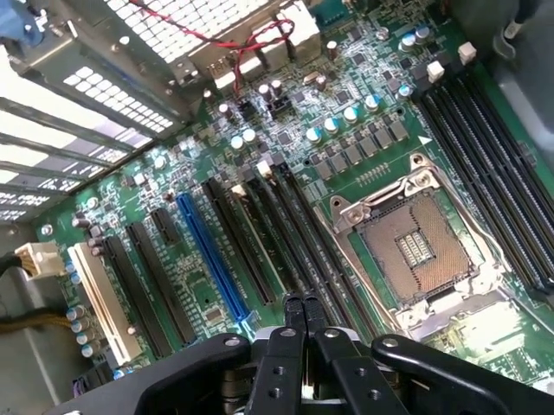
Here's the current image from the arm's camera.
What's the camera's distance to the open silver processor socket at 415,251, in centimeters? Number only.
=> 20.8
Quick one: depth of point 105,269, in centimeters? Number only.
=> 23.8
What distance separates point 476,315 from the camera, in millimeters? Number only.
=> 201
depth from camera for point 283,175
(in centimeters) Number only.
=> 21.4
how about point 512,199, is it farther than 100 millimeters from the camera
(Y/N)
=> Y
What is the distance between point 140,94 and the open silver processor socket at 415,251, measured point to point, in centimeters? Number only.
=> 18.1
